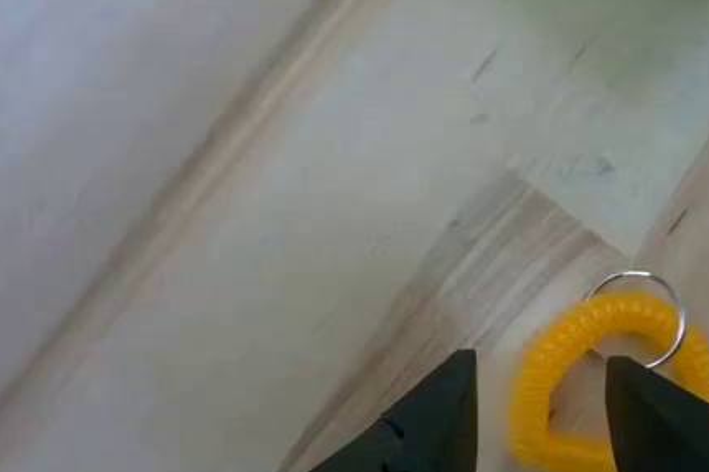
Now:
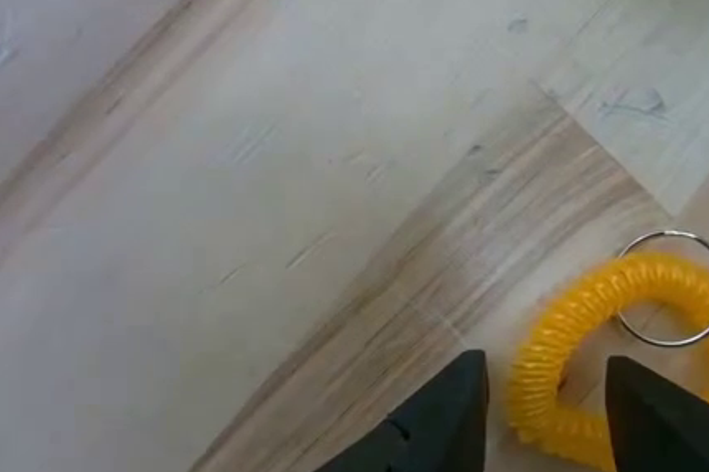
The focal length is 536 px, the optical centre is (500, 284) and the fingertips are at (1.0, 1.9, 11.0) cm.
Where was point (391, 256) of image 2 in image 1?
[395, 320]
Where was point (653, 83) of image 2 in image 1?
[600, 149]
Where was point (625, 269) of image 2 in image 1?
[593, 310]
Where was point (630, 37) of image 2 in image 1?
[575, 114]
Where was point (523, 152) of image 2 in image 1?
[495, 222]
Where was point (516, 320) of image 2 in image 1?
[506, 363]
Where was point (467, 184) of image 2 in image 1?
[450, 254]
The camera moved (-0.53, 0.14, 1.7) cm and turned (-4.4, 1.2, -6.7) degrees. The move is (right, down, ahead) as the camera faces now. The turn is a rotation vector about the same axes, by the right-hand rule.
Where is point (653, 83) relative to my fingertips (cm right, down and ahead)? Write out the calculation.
Match in image 1: (600, 149)
Lens distortion: small
With the camera's turn undone = (600, 149) rotated by (4.4, -1.2, 6.7) degrees = (608, 117)
Disparity in x = 608 - 653 = -45 px
Pixels from centre = 608 - 500 = 108 px
Depth = (focal length * move right - pixels from centre * move ahead) / disparity = (536 * (-0.53) - 108 * 1.7) / (-45) = (-284.08 - 183.6) / (-45) = -467.68 / (-45) = 10.4 cm
Right of the camera = (x - centre x) * depth / focal length = (653 - 500) * 10.4 / 536 = 3.0 cm
Down from the camera = (y - centre y) * depth / focal length = (83 - 284) * 10.4 / 536 = -3.9 cm
From the fingertips = (right, down, depth) - fingertips = (3.0, -3.9, 10.4) - (1.0, 1.9, 11.0) = (2.0, -5.8, -0.6) cm
Would closing now pinch that exact spot? no
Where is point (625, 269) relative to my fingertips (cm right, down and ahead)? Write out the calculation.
Match in image 1: (593, 310)
Lens distortion: small
With the camera's turn undone = (593, 310) rotated by (4.4, -1.2, 6.7) degrees = (580, 279)
Disparity in x = 580 - 625 = -45 px
Pixels from centre = 580 - 500 = 80 px
Depth = (focal length * move right - pixels from centre * move ahead) / disparity = (536 * (-0.53) - 80 * 1.7) / (-45) = (-284.08 - 136) / (-45) = -420.08 / (-45) = 9.3 cm
Right of the camera = (x - centre x) * depth / focal length = (625 - 500) * 9.3 / 536 = 2.2 cm
Down from the camera = (y - centre y) * depth / focal length = (269 - 284) * 9.3 / 536 = -0.3 cm
From the fingertips = (right, down, depth) - fingertips = (2.2, -0.3, 9.3) - (1.0, 1.9, 11.0) = (1.2, -2.2, -1.7) cm
Would closing now pinch that exact spot? no
